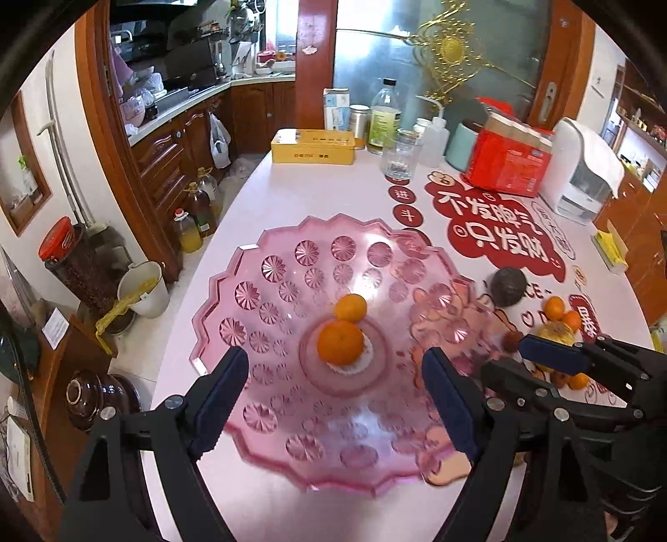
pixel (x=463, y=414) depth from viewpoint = 0.070 m
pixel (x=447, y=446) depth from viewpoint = 0.147 m
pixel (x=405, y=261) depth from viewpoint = 0.286 m
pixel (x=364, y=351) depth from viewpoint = 0.260 m
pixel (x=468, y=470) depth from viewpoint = 0.183 m
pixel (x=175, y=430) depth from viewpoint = 0.058 m
